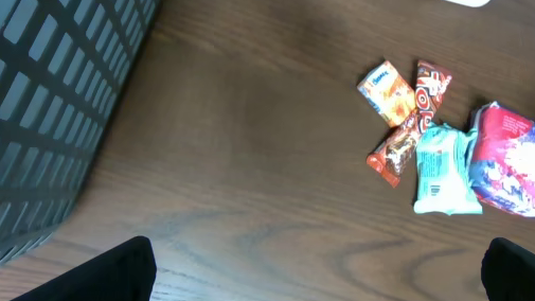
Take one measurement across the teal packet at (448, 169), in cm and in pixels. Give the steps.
Physical size ≈ 11.1 cm
Endpoints: (447, 213), (450, 127)
Size in pixels = √((450 - 447)² + (213 - 127)²) = 86 px
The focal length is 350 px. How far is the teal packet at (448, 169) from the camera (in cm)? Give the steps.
Depth = focal length · physical size / size in pixels = 350 · 11.1 / 86 = 45.2 cm
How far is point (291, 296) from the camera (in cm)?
39.7
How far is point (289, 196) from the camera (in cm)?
41.7
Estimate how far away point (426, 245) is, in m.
0.448
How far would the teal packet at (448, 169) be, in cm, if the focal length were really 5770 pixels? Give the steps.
Depth = focal length · physical size / size in pixels = 5770 · 11.1 / 86 = 744.7 cm
